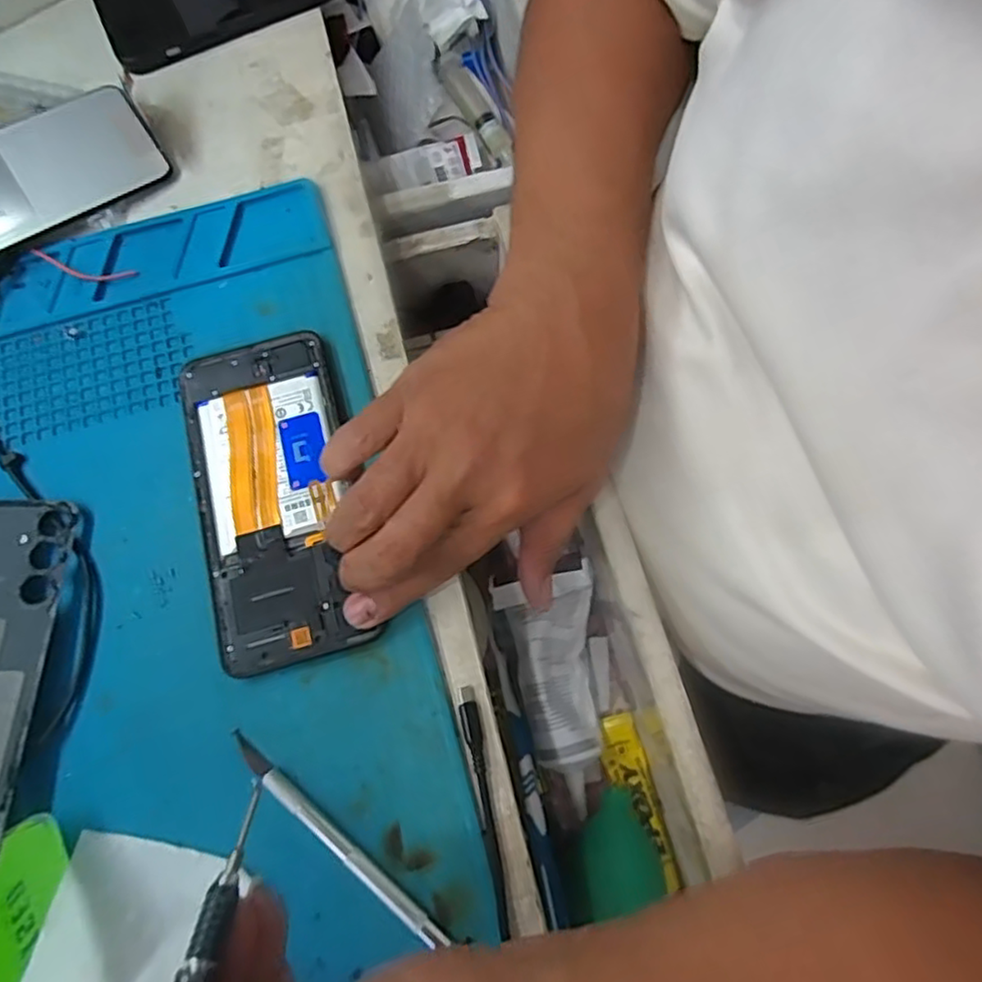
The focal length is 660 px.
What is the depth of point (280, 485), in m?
0.32
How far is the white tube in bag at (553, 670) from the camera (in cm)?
36.3
